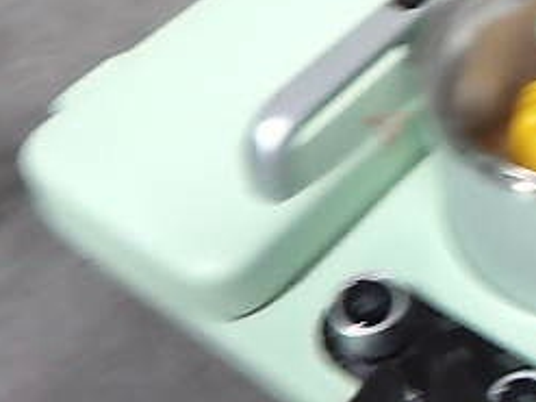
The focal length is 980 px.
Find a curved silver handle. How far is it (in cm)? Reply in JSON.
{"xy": [387, 27], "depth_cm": 47.3}
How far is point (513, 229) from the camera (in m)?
0.400
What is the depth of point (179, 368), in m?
0.503
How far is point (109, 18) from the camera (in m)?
0.714
